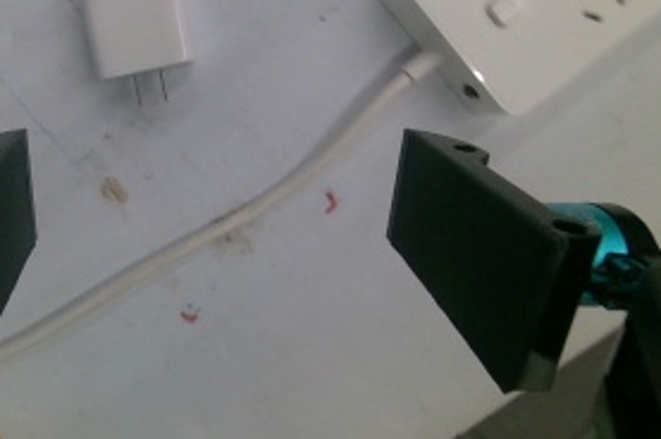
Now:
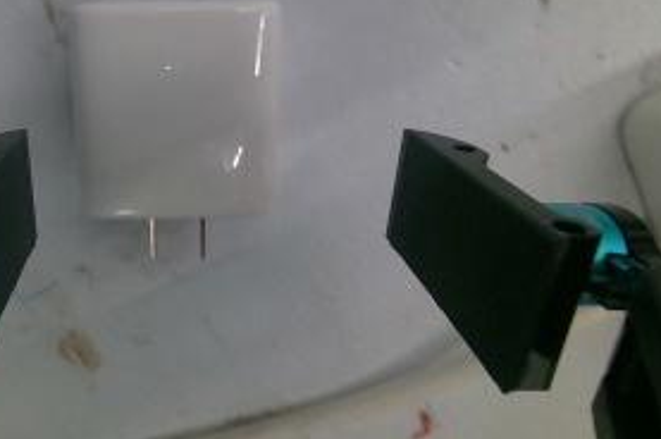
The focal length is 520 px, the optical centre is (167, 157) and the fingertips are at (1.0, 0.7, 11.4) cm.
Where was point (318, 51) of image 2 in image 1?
out of view
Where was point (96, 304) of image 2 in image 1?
[119, 157]
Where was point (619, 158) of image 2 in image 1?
[385, 12]
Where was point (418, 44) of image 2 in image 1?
out of view
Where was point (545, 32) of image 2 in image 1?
out of view
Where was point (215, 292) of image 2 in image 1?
[184, 135]
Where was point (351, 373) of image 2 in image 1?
[277, 174]
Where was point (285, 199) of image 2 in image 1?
[211, 71]
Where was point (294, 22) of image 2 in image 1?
out of view
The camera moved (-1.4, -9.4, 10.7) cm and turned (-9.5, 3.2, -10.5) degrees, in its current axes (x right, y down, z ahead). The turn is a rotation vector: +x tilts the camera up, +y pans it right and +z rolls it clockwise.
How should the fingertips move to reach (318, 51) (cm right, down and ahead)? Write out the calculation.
Match in image 1: out of view, so can't triangulate
Depth by eye ≈ 13.5 cm
Right of the camera = (x − centre x) × depth / focal length = (318 − 167) × 13.5 / 520 = 3.9 cm
Down from the camera = (y − centre y) × depth / focal length = (51 − 157) × 13.5 / 520 = -2.8 cm
From the fingertips = (right, down, depth) − fingertips = (3.9, -2.8, 13.5) − (1.0, 0.7, 11.4) = (2.9, -3.5, 2.1) cm
Between the fingers? no
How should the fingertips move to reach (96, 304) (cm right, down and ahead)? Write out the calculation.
Match in image 1: (119, 157)
Lens distortion: small
Without the rotation = (119, 157) rotated by (9.5, -3.2, 10.5) degrees = (97, 58)
Disparity in y = 58 − 304 = -246 px
Pixels from centre = 58 − 157 = -99 px
Depth = (focal length × move down − pixels from centre × move ahead) / disparity = (520 × (-9.4) − (-99) × 10.7) / (-246) = (-4888 − (-1059.3)) / (-246) = -3828.7 / (-246) = 15.6 cm
Right of the camera = (x − centre x) × depth / focal length = (96 − 167) × 15.6 / 520 = -2.1 cm
Down from the camera = (y − centre y) × depth / focal length = (304 − 157) × 15.6 / 520 = 4.4 cm
From the fingertips = (right, down, depth) − fingertips = (-2.1, 4.4, 15.6) − (1.0, 0.7, 11.4) = (-3.1, 3.7, 4.2) cm
Between the fingers? no
